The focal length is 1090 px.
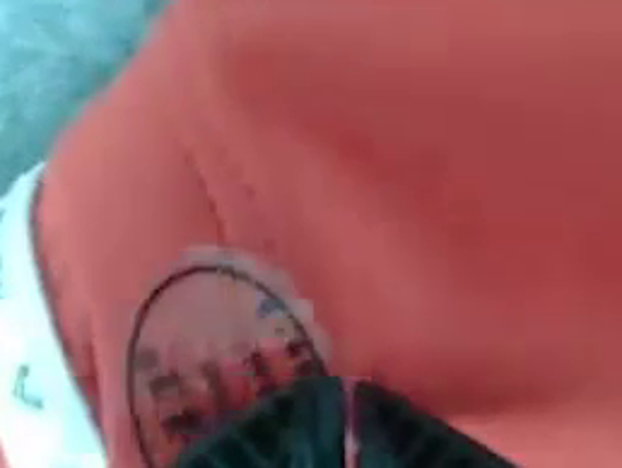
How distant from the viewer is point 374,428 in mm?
119

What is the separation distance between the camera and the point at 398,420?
120mm

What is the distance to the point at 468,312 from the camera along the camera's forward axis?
0.126m

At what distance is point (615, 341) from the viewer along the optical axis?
122 millimetres

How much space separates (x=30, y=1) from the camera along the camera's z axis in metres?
0.148

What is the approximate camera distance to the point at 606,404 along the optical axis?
12.3 cm

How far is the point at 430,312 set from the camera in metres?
0.126

